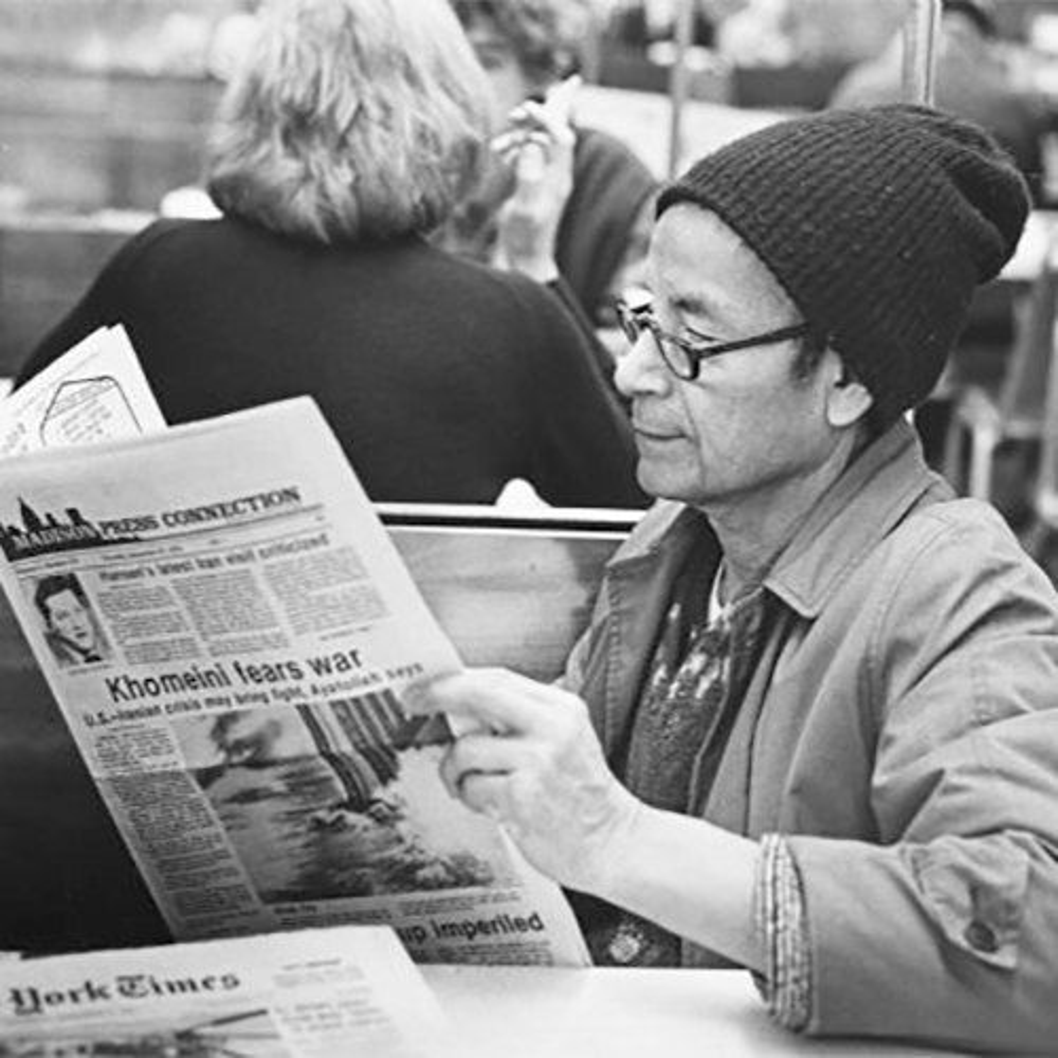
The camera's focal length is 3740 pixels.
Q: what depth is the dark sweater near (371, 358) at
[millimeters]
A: 3409 mm.
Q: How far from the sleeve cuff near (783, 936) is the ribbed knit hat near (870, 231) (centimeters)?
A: 49.7 cm.
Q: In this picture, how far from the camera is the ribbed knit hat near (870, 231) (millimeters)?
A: 2456 mm.
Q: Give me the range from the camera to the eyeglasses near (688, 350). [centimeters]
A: 249.4 cm.
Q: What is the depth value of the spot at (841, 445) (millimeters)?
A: 2558 mm.
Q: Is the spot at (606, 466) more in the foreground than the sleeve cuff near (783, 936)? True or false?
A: False.
